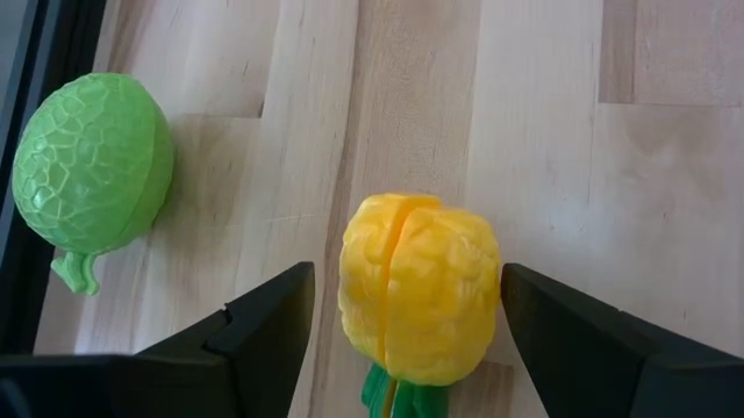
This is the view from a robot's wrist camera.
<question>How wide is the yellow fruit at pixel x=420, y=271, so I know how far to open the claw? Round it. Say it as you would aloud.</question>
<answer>four centimetres</answer>
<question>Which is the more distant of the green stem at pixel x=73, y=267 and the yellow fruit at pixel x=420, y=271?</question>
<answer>the green stem</answer>
